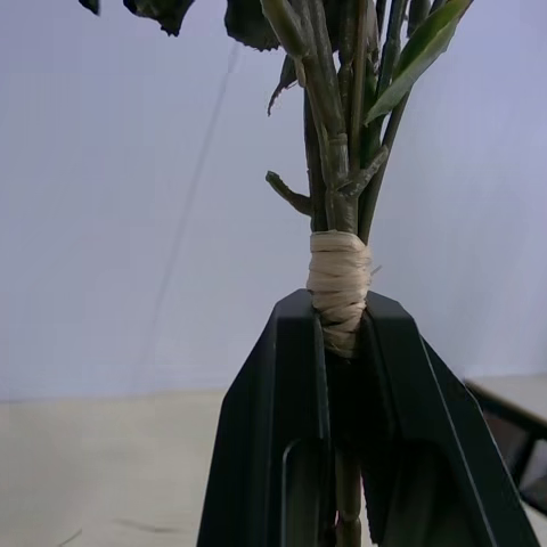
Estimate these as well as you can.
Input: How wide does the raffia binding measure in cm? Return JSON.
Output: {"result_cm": 1.0}
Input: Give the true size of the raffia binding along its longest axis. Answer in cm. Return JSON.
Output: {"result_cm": 2.1}
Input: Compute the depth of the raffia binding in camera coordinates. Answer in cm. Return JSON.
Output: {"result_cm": 8.0}
